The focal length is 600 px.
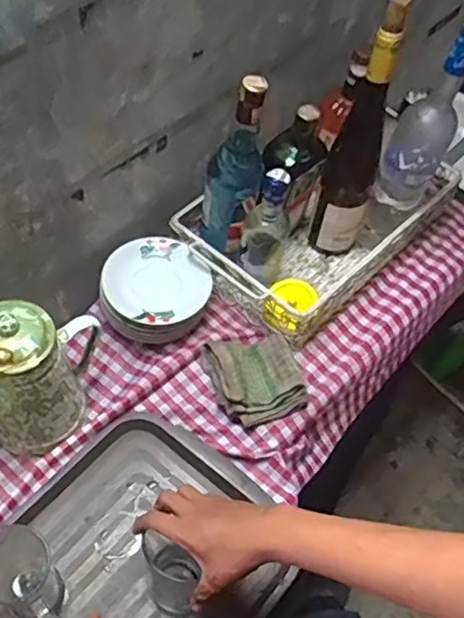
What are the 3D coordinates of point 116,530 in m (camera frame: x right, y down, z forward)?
(-0.146, 0.280, 0.717)

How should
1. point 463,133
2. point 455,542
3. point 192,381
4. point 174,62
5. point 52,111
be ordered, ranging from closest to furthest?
point 455,542 → point 52,111 → point 174,62 → point 192,381 → point 463,133

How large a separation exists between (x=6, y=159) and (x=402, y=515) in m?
1.332

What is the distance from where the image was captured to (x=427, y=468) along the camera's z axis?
164.8 cm

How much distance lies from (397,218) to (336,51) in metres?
0.294

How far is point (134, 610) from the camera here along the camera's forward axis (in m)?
0.658

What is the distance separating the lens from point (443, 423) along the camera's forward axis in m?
1.783

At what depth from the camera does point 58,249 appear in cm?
77.1

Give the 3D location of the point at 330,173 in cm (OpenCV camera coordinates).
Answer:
(14.2, -19.5, 93.5)

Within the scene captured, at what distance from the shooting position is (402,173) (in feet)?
2.989

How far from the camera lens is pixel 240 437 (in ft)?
2.583

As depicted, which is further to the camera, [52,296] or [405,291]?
[405,291]

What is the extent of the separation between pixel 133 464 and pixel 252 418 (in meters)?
0.170

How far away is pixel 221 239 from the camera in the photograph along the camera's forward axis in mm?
882

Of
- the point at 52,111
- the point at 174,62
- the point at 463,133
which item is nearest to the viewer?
the point at 52,111

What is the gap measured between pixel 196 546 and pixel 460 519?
1236 millimetres

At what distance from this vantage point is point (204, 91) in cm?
82.4

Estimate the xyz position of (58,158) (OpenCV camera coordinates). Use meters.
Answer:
(-0.197, -0.166, 0.682)

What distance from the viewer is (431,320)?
3.302 feet

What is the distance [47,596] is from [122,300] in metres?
0.387

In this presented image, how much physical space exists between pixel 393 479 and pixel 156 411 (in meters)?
1.007

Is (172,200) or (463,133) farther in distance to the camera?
(463,133)

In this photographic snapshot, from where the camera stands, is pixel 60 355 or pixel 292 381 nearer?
pixel 60 355
